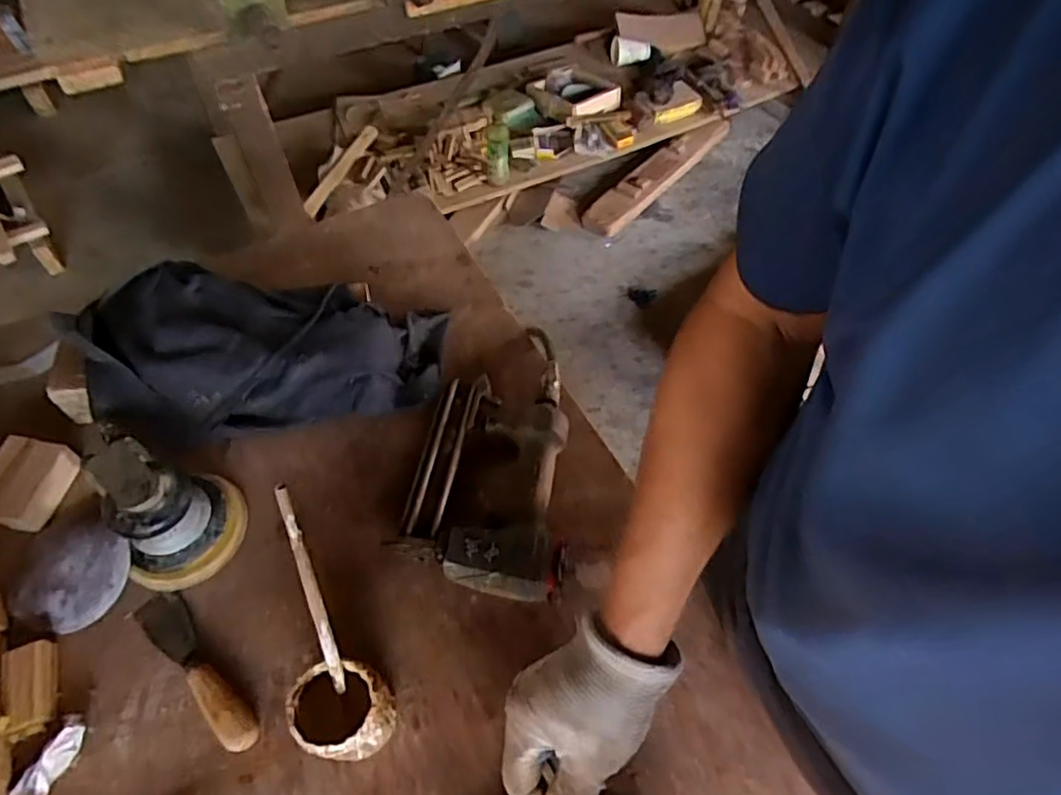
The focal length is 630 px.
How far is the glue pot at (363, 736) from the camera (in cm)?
49.7
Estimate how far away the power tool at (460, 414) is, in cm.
66.2
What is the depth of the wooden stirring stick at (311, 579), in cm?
45.6
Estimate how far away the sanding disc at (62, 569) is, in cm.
58.4
